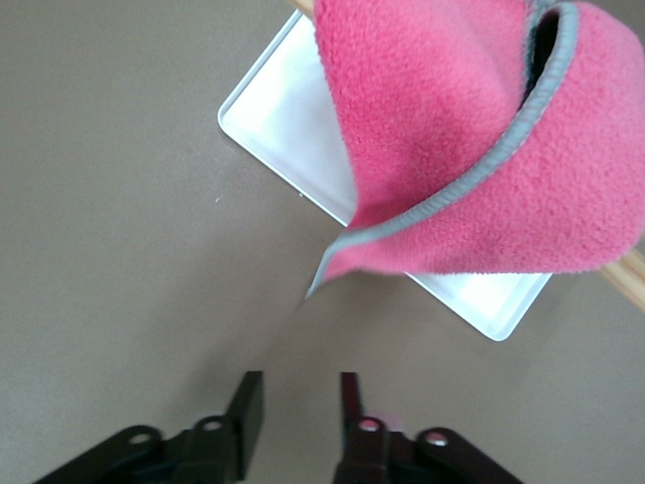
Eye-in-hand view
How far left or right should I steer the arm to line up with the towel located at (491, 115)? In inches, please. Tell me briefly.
My estimate is 2.3 in right.
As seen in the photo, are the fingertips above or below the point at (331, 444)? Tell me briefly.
The fingertips appear above the point at (331, 444) in the photo.
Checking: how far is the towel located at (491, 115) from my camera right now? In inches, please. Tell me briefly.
4.5 in, roughly.
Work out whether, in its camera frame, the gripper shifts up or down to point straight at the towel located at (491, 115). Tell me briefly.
That's a move up.
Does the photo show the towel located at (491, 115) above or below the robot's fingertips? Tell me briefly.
In the photo, the towel located at (491, 115) is above the robot's fingertips.
